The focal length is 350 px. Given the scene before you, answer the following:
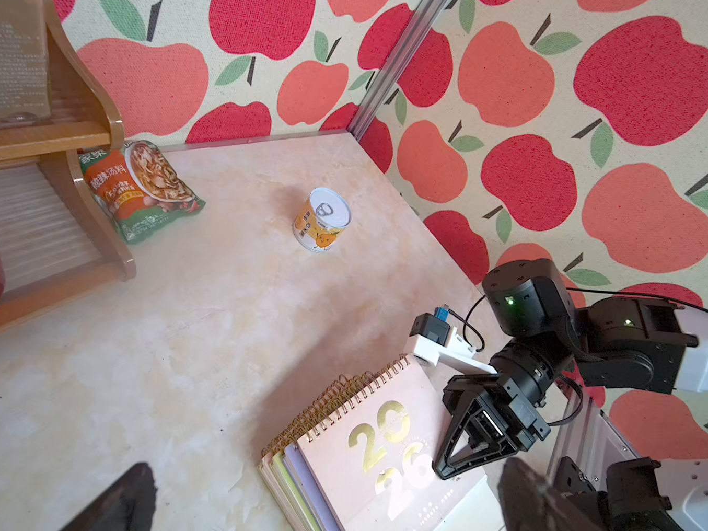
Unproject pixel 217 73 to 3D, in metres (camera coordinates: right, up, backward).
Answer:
(-0.207, 0.268, -0.518)

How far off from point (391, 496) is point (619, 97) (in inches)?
26.21

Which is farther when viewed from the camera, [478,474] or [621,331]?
[478,474]

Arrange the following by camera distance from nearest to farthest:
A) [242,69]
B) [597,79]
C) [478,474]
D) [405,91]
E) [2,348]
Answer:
[2,348] < [478,474] < [242,69] < [597,79] < [405,91]

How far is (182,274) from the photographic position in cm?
40.9

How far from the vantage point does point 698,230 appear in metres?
0.609

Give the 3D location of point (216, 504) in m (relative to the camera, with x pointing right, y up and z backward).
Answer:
(-0.127, -0.205, -0.305)

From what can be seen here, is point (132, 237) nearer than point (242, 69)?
Yes

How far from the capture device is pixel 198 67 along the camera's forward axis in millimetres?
488

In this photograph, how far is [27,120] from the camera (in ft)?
0.782

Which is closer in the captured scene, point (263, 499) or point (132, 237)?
point (263, 499)

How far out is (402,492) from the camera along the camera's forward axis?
32.5cm

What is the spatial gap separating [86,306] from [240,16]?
40.5 cm

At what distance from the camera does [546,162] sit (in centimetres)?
70.0

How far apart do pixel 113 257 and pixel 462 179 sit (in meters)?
0.683

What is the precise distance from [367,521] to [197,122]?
55.8cm

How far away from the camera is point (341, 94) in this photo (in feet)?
2.551

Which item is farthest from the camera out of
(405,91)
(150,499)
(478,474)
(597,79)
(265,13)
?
(405,91)

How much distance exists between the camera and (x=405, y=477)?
0.330m

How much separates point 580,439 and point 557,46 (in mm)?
647

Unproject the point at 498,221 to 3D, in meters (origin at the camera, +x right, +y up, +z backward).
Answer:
(0.298, 0.085, -0.778)

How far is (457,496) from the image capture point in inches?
13.89

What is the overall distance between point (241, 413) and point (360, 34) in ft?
2.145
